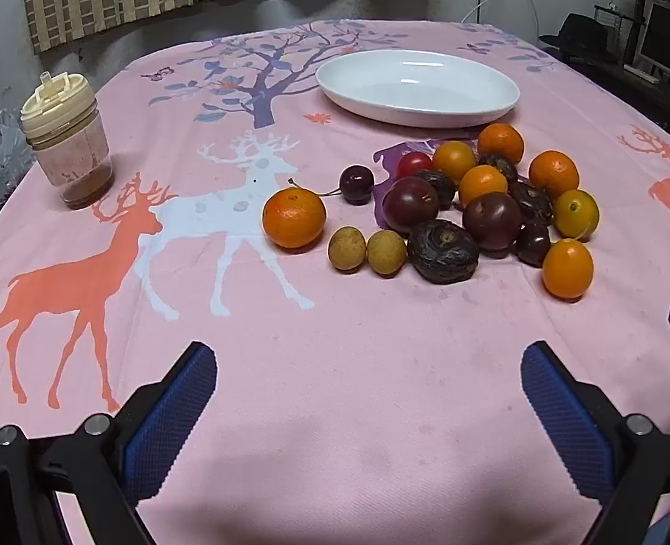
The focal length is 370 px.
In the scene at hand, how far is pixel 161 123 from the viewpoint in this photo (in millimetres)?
418

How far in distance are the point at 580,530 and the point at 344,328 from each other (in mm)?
168

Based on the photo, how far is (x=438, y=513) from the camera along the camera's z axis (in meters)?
0.134

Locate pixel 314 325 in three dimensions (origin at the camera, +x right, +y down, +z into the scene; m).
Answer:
(-0.012, 0.031, 0.214)

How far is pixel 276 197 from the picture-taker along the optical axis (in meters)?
0.248

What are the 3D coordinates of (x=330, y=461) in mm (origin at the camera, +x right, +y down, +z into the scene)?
(-3, 87, 158)

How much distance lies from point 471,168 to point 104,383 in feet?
0.956

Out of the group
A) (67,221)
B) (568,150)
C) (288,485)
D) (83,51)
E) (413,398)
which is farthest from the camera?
(83,51)

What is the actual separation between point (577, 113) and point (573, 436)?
0.496m

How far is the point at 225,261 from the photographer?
0.828 feet

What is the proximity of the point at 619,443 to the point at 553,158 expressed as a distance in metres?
0.268

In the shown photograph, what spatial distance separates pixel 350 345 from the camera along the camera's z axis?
20.3cm

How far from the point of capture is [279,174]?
323 millimetres

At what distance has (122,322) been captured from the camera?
0.715ft

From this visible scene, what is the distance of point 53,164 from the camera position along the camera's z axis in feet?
0.880

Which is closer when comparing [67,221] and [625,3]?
[67,221]

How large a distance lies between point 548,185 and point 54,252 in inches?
16.93

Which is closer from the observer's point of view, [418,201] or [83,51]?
[418,201]

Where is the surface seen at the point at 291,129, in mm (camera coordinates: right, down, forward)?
(-48, -150, 376)

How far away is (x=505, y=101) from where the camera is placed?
393 millimetres

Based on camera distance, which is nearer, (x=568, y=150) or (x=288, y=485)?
(x=288, y=485)

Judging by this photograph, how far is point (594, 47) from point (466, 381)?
1443mm

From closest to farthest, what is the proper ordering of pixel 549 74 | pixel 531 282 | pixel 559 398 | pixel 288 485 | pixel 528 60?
pixel 559 398
pixel 288 485
pixel 531 282
pixel 549 74
pixel 528 60
